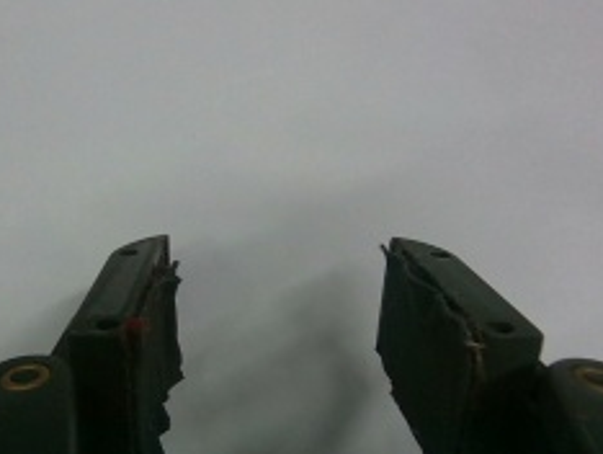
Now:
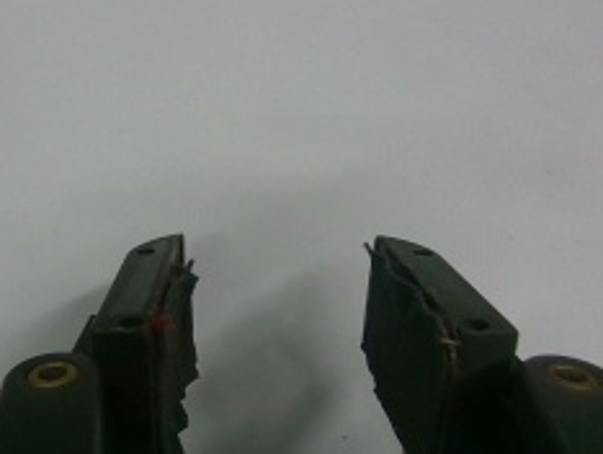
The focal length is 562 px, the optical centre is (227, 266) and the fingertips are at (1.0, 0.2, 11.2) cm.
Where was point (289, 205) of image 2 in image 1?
[316, 207]
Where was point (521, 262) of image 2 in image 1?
[577, 269]
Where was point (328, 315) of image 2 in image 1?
[353, 318]
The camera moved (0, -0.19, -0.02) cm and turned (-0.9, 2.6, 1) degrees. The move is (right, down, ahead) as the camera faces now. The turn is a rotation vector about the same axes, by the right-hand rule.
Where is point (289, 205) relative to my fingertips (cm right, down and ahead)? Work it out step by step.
Same point in image 1: (316, 207)
Lens distortion: small
With the camera's turn undone = (316, 207) rotated by (0.9, -2.6, -1) degrees = (289, 197)
Disparity in y = 197 - 205 = -8 px, too small to triangulate
Depth by eye: about 13.8 cm
Right of the camera = (x - centre x) * depth / focal length = (289 - 227) * 13.8 / 562 = 1.5 cm
Down from the camera = (y - centre y) * depth / focal length = (205 - 266) * 13.8 / 562 = -1.5 cm
From the fingertips = (right, down, depth) - fingertips = (1.5, -1.5, 13.8) - (1.0, 0.2, 11.2) = (0.5, -1.7, 2.6) cm
Between the fingers? no
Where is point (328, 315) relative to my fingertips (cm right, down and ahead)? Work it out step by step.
Same point in image 1: (353, 318)
Lens distortion: small
With the camera's turn undone = (353, 318) rotated by (0.9, -2.6, -1) degrees = (327, 307)
Disparity in y = 307 - 315 = -8 px, too small to triangulate
Depth by eye: about 12.5 cm
Right of the camera = (x - centre x) * depth / focal length = (328 - 227) * 12.5 / 562 = 2.2 cm
Down from the camera = (y - centre y) * depth / focal length = (315 - 266) * 12.5 / 562 = 1.1 cm
From the fingertips = (right, down, depth) - fingertips = (2.2, 1.1, 12.5) - (1.0, 0.2, 11.2) = (1.2, 0.9, 1.3) cm
Between the fingers? maybe
